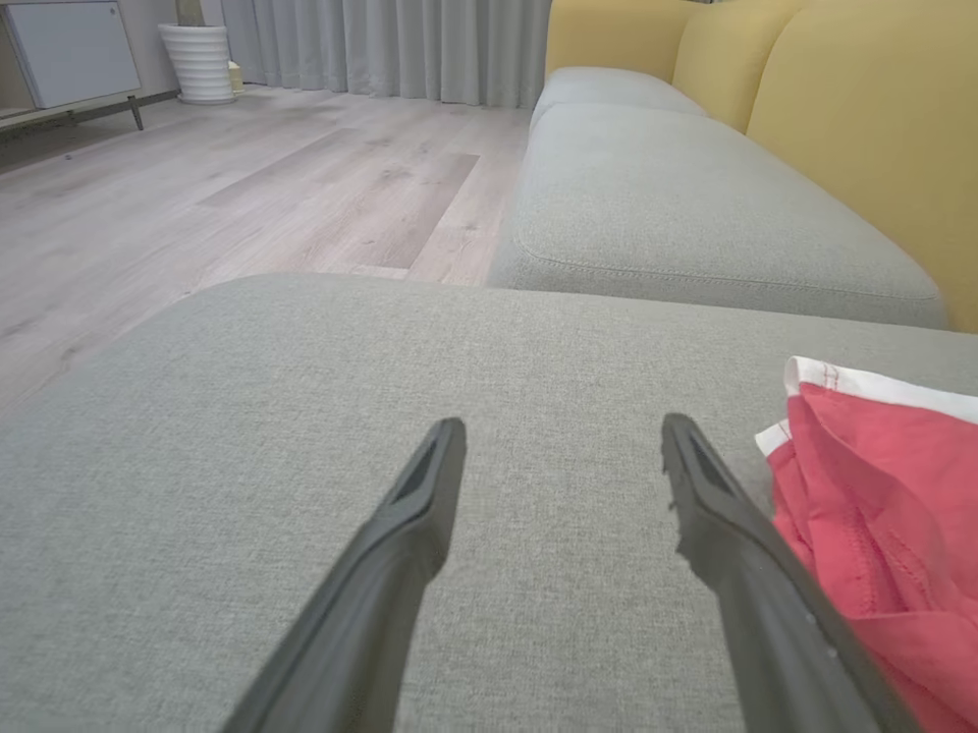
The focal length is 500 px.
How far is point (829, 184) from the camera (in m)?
0.950
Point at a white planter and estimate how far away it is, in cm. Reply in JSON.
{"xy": [196, 44], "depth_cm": 248.7}
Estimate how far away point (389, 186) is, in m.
1.746
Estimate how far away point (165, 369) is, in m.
0.286
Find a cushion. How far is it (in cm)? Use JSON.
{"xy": [662, 215], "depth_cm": 61.7}
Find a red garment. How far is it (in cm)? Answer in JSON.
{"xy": [952, 505], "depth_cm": 16.9}
